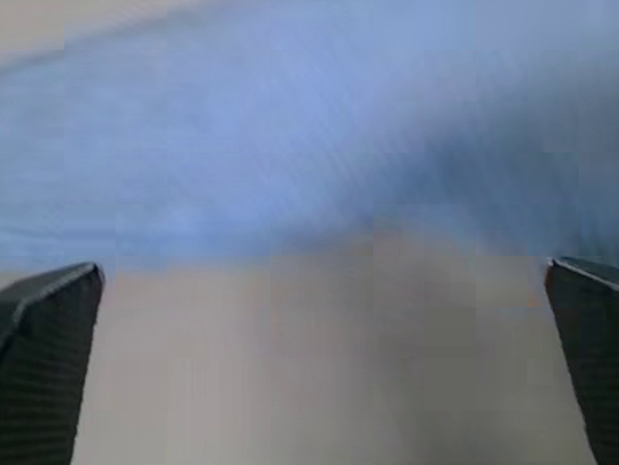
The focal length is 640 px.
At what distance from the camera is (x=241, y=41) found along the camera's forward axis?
0.221 m

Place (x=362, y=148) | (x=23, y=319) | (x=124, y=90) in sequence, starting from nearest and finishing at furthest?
1. (x=23, y=319)
2. (x=362, y=148)
3. (x=124, y=90)

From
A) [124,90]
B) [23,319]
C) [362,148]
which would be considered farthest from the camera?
[124,90]

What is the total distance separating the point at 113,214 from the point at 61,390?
0.141 meters

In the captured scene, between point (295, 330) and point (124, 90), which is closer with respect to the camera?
point (295, 330)

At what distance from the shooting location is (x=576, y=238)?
12.3 cm

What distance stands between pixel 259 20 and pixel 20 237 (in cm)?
12.3

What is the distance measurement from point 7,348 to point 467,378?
0.083 metres

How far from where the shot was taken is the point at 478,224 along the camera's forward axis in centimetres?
13.7

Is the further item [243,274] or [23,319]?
[243,274]

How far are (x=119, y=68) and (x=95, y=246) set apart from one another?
0.287 ft

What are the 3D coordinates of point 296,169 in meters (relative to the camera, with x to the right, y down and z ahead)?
(-0.004, -0.017, 0.176)

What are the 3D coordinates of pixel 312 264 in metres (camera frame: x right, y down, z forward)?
(0.001, 0.008, 0.157)

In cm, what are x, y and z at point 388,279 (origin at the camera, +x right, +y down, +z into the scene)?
(1.7, 1.0, 14.3)

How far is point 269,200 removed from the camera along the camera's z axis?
17.7 cm

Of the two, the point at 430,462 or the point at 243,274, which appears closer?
the point at 430,462

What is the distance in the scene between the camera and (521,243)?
129mm

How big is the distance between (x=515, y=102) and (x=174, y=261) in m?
0.102

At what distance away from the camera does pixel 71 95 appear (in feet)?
0.885

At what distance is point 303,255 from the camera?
0.525 feet

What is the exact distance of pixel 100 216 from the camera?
0.218 meters

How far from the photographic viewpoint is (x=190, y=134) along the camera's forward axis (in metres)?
0.212
